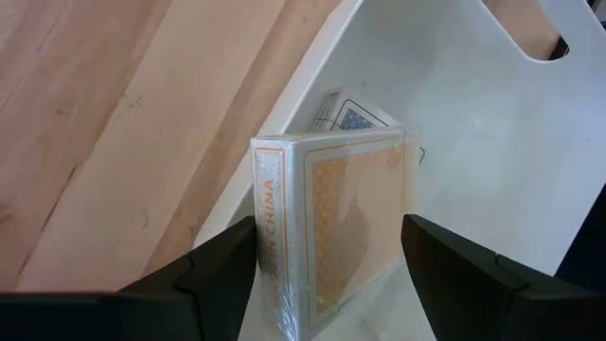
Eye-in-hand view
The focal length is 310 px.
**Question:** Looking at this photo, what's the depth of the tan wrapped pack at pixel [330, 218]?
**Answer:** Approx. 10.2 cm

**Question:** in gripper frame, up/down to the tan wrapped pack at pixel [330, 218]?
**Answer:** Up 0.7 cm

